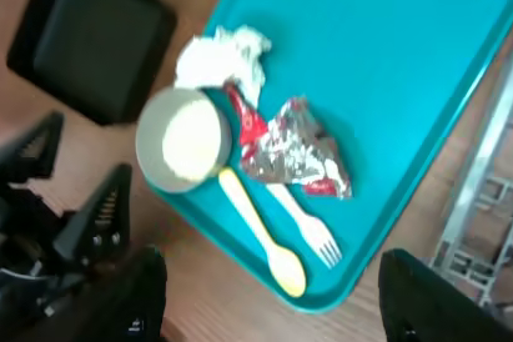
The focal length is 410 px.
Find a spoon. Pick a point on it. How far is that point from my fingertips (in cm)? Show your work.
Where the fingertips would meet: pixel (270, 269), depth ≈ 9.5 cm
Spoon: pixel (263, 235), depth ≈ 44.3 cm
Ahead = object depth - fingertip depth = 44.3 - 9.5 = 34.8 cm
Right of the fingertips ≈ -0.7 cm
Down from the fingertips ≈ 9.1 cm
Total distance = sqrt(ahead^2 + right^2 + down^2) = sqrt(34.8^2 + (-0.7)^2 + 9.1^2) = 36.0 cm
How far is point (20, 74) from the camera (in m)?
0.64
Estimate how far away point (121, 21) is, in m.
0.59
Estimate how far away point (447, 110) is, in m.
0.39
